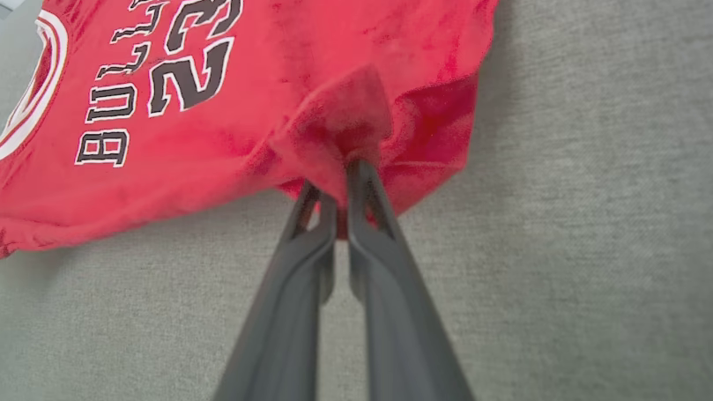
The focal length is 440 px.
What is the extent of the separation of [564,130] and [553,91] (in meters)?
0.015

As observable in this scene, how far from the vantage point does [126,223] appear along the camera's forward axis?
231mm

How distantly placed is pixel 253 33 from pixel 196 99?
0.163ft

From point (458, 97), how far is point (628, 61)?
0.186 ft

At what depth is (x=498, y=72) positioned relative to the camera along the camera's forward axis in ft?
0.534

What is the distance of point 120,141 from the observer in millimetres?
264

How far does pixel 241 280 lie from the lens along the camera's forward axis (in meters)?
0.206

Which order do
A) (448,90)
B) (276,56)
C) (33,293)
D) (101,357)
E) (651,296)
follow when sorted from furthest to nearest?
(33,293) → (101,357) → (276,56) → (448,90) → (651,296)

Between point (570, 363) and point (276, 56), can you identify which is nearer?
point (570, 363)

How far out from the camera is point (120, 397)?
23.6 cm

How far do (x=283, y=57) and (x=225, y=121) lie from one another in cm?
4.4

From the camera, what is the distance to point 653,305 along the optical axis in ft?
0.434

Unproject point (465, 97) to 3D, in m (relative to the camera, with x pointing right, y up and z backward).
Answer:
(0.041, 0.039, -0.161)

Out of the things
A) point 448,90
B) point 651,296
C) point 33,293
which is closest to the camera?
point 651,296

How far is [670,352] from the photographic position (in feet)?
0.423

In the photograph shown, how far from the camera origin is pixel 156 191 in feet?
0.720

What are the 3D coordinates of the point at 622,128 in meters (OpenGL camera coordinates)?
(0.087, 0.024, -0.141)

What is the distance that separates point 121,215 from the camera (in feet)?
0.751

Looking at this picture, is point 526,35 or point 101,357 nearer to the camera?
point 526,35

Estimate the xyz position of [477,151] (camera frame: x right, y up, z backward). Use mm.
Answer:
(45, 19, -162)

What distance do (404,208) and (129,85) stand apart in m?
0.222

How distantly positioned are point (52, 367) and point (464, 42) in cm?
30.8

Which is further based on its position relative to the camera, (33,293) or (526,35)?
(33,293)
